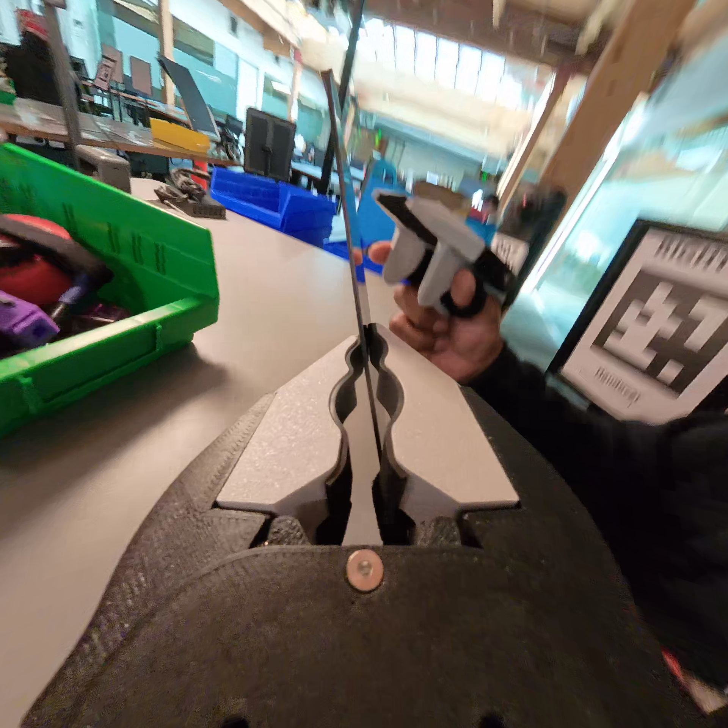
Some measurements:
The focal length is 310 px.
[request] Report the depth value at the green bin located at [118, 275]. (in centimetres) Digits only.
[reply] 27.5
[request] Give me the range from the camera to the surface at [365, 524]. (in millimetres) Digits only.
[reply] 194
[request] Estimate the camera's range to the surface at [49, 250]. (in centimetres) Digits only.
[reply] 22.2
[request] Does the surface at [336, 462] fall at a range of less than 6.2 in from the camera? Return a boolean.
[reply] true
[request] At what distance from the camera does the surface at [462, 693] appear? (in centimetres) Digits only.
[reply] 3.8
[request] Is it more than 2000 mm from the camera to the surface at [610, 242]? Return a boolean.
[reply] true
